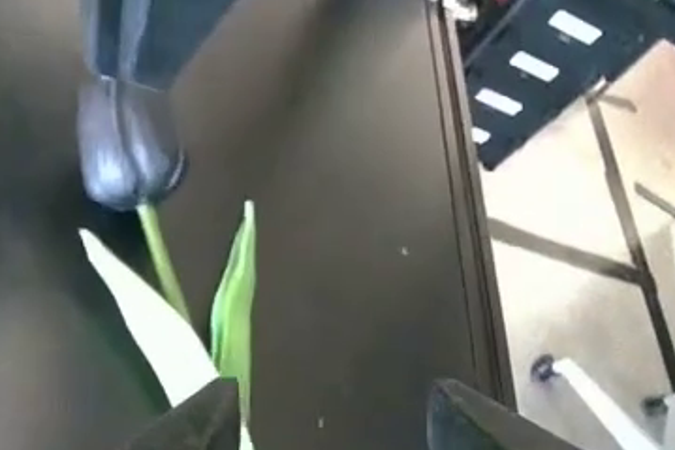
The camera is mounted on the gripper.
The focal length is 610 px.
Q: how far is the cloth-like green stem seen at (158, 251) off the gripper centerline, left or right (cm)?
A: That's 5.0 centimeters left.
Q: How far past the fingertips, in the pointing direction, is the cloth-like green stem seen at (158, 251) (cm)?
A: Around 8.8 centimeters to go.
